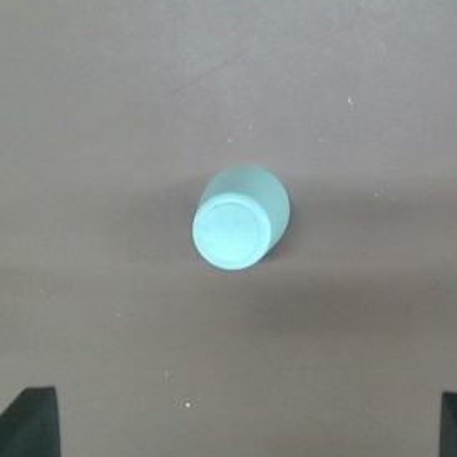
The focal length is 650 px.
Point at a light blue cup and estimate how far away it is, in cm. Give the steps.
Pixel: (245, 210)
Endpoints: (201, 198), (278, 236)
Size in pixels = √((278 − 201)² + (236 − 198)²) = 86 px
True size ≈ 6.3 cm
Distance = focal length × true size ÷ size in pixels = 650 × 6.3 ÷ 86 = 47.6 cm
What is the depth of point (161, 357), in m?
0.564
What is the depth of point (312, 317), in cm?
55.4
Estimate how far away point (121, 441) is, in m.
0.576
